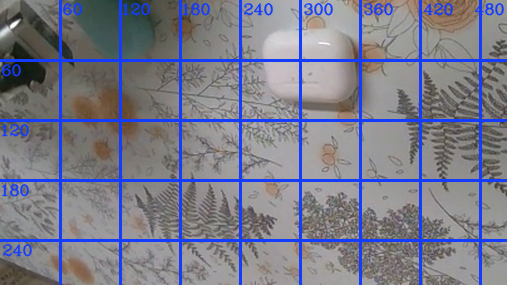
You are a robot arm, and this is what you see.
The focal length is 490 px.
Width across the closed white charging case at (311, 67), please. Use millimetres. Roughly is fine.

Close to 57 mm.

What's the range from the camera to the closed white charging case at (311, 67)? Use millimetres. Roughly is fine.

It's about 286 mm away.

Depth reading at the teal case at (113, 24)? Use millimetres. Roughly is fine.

I'd say 337 mm.

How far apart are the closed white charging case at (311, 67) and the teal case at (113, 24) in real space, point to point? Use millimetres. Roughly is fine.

~152 mm

